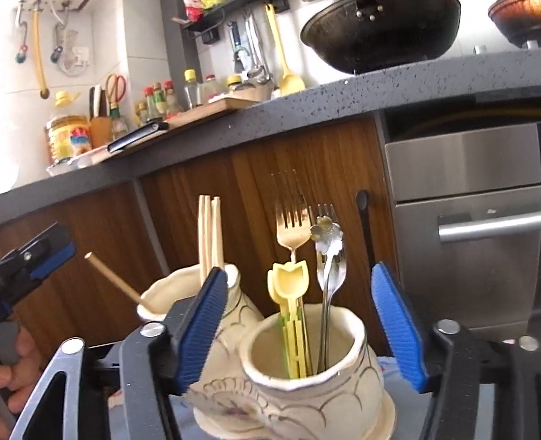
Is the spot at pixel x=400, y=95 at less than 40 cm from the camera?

Yes

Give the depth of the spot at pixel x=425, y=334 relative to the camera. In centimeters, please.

It's about 7.2 cm away.

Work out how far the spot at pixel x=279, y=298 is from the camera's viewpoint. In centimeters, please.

19.6 cm or so.

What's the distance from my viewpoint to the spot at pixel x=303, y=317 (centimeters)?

I'd estimate 19.1 cm.

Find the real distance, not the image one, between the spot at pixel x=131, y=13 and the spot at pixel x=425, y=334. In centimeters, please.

I'd say 125.7 cm.

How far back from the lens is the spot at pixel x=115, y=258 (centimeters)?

Somewhere near 50.8 cm.

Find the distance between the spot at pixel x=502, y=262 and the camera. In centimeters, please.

It's roughly 29.1 cm from the lens.

